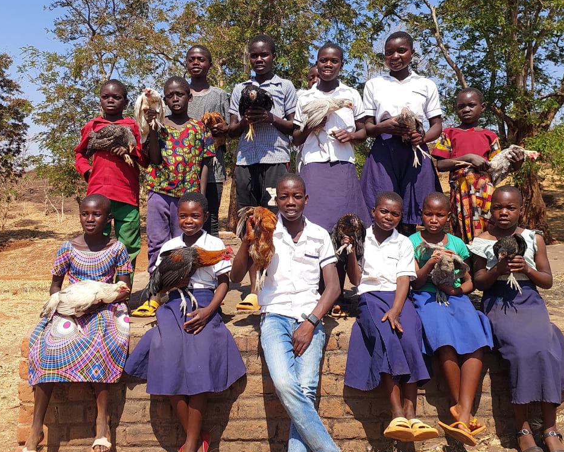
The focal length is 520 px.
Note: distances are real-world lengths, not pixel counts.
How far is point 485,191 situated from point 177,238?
227 cm

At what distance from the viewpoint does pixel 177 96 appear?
3.87 meters

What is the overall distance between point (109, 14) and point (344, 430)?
46.9 feet

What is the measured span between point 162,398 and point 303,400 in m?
0.96

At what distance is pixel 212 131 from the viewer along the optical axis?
3964 mm

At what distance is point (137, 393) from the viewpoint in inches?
130

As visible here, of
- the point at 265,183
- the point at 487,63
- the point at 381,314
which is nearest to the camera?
the point at 381,314

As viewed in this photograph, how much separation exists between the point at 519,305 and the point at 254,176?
2009 millimetres

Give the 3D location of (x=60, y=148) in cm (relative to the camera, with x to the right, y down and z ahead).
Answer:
(-514, -180, 1220)

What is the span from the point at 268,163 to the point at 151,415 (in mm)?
1884

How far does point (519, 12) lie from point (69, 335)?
10.4m

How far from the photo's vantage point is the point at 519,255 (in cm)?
312

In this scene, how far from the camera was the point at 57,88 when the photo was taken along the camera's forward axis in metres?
12.3

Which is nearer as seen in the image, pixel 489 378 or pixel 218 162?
pixel 489 378

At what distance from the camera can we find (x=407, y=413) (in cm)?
308

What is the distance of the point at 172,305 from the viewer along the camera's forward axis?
128 inches

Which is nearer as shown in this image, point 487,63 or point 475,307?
point 475,307

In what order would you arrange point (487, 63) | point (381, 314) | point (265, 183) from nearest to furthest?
point (381, 314), point (265, 183), point (487, 63)

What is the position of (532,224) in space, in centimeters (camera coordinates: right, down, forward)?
(540, -3, 1124)

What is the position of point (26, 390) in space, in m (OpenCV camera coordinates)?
(-1.60, 1.03, 3.30)

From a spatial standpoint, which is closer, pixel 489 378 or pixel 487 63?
pixel 489 378

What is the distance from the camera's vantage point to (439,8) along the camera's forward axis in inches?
415

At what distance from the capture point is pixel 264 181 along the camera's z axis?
388 centimetres
